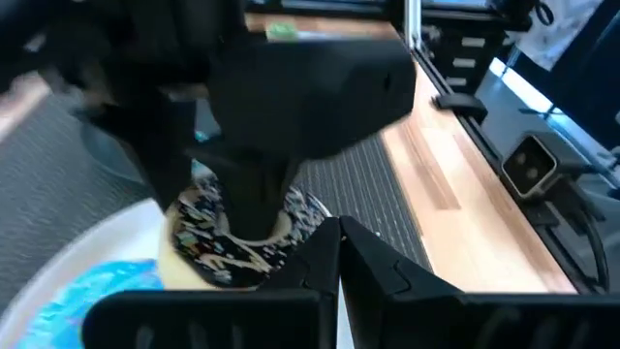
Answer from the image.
How far off is the spot at x=603, y=120 from whoever took this picture? I need it in cm.
Answer: Approximately 168.3cm.
How much more depth does the spot at x=581, y=114 have than the spot at x=239, y=230? I need it in cm.
Answer: By about 167.7cm.
What's the range from the camera to the spot at x=519, y=103? I need it in cm.
Answer: 205.4cm, roughly.
Quick one: depth of the spot at x=277, y=310? I need it in cm.
Answer: Somewhere near 3.5cm.
The spot at x=296, y=122 or the spot at x=345, y=191: which one is farther away from the camera?
Answer: The spot at x=345, y=191, by depth.
I'm wondering how far the spot at x=603, y=120 is from the spot at x=296, y=122. I need it in cm.
Answer: Best guess: 227.8cm.
